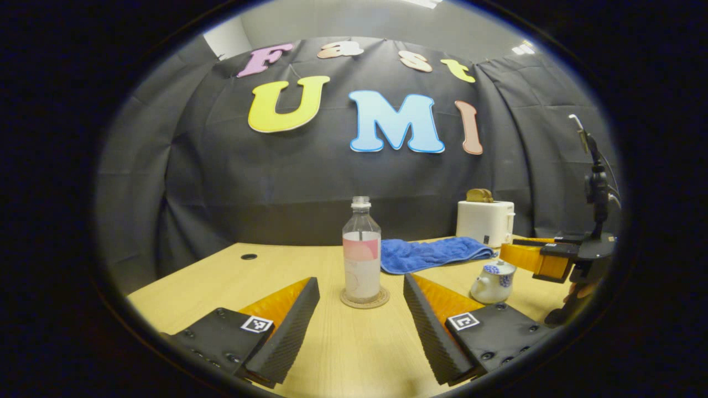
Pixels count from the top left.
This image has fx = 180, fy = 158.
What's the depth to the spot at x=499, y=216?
Roughly 42.8 cm.
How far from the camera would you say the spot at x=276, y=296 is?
It's roughly 9.5 cm from the lens.
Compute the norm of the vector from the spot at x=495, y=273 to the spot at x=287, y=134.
Around 74.3 cm.
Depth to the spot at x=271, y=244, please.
Its depth is about 59.7 cm.
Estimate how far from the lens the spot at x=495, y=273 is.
19.1 cm or so.
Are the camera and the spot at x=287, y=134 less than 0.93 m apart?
Yes.
